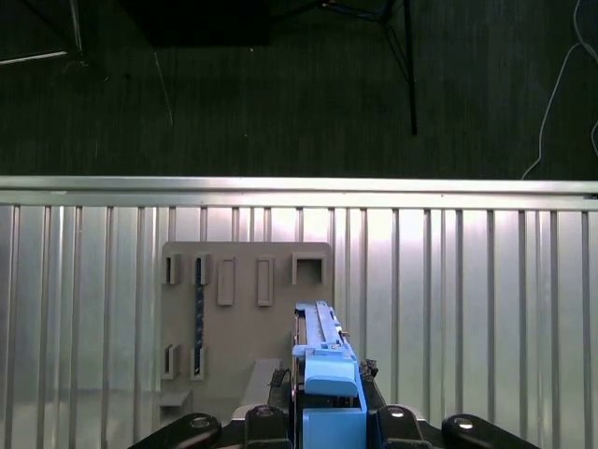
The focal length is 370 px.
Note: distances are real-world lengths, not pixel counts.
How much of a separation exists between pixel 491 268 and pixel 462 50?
110.9 centimetres

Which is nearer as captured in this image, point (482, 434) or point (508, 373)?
point (482, 434)

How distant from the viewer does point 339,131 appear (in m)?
1.256

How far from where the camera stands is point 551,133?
1.257 m

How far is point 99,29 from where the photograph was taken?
1.285 meters

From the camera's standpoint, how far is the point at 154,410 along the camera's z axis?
1.477ft

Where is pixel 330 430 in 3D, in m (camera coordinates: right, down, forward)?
(0.010, 0.064, 0.116)

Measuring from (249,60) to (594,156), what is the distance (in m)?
1.231

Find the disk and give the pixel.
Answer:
(320, 337)

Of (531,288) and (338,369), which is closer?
(338,369)

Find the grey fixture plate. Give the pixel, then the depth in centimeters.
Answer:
(245, 308), 44.2 centimeters

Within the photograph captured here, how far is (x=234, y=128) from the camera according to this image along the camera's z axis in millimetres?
1263

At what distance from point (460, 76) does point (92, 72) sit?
4.198ft

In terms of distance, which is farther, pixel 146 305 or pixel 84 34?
pixel 84 34

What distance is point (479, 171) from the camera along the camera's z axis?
4.091 ft

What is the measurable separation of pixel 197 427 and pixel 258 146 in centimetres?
121.2

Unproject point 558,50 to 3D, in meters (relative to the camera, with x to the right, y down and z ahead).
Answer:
(0.905, -0.618, 1.276)

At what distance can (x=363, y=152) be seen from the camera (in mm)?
1251

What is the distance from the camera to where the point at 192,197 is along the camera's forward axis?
457 mm
